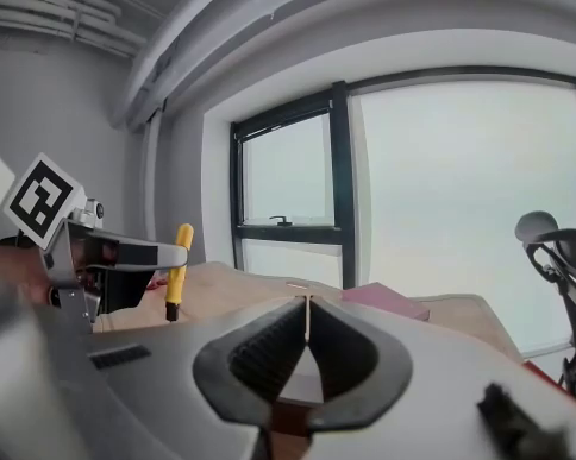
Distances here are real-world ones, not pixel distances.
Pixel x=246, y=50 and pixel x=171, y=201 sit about 137 centimeters from each other.
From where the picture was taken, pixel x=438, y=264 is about 76 centimeters away.
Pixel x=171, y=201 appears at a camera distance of 152 centimeters.
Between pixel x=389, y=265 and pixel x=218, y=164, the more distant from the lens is pixel x=218, y=164.
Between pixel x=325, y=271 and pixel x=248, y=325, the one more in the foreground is pixel x=248, y=325.
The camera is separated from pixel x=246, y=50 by 78 centimeters.
